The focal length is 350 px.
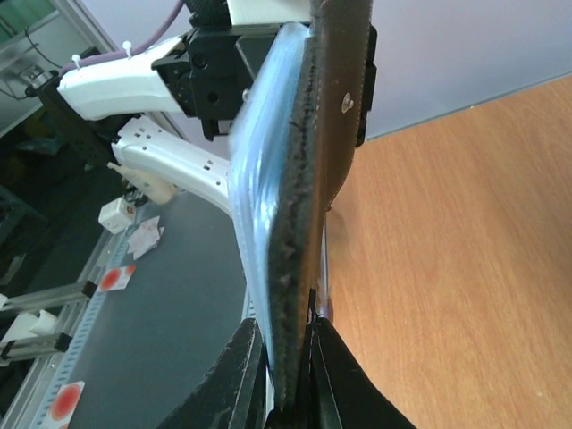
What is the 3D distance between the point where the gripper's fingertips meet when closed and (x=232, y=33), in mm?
144

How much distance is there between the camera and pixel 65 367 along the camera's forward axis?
2.018 ft

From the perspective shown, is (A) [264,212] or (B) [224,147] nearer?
(A) [264,212]

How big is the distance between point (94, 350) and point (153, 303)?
0.130m

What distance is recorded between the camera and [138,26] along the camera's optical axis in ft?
2.023

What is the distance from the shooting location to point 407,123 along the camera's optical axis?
719mm

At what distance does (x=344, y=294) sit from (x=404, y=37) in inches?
17.73

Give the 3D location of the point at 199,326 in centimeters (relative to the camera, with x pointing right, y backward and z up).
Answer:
(-13.0, -54.3, -17.8)

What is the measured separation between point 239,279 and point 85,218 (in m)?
2.899

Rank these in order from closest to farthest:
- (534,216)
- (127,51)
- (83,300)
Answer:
(127,51) < (534,216) < (83,300)

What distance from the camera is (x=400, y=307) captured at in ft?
1.407

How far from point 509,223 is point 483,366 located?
185 mm

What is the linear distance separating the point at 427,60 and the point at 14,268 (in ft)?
11.550

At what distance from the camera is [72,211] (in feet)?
10.521

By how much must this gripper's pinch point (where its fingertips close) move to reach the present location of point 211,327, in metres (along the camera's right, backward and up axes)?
(-0.110, -0.437, -0.141)

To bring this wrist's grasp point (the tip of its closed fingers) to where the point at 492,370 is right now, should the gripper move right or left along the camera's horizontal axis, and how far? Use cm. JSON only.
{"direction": "right", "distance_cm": 20.7}

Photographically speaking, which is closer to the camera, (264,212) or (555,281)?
(264,212)

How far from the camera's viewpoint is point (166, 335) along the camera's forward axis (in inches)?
22.04

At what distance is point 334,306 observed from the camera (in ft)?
1.539

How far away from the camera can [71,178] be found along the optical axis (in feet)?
12.385

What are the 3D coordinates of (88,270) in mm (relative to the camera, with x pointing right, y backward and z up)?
(-445, -794, -133)

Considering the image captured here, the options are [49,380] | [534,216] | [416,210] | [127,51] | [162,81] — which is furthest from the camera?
[49,380]

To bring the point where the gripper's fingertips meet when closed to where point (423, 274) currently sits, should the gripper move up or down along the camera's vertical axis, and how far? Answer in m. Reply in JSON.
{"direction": "down", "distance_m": 0.046}

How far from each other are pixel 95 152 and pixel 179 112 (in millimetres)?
195

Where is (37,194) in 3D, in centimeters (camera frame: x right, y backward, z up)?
(-270.6, -382.0, 19.3)

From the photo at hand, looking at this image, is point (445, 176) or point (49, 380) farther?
point (49, 380)

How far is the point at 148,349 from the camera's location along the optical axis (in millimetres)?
557
